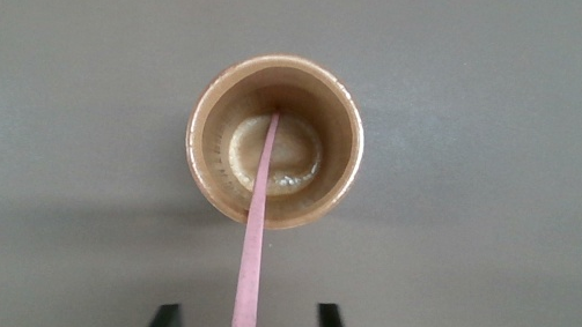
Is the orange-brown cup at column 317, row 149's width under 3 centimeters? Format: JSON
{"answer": false}

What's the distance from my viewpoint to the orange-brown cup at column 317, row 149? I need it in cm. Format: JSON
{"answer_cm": 31.5}

